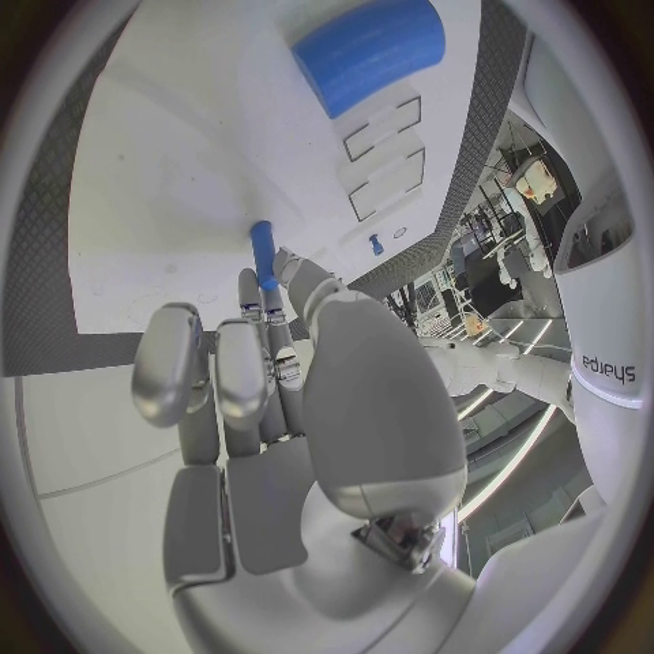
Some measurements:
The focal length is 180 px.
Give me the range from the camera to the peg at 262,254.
Its depth is about 121 mm.
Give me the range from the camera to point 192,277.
Its depth is about 152 mm.
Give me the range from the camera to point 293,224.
Its depth is about 156 mm.
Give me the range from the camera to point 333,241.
Its depth is about 206 mm.
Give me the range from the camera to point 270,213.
Its depth is about 133 mm.
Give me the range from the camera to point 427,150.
Its depth is about 118 mm.
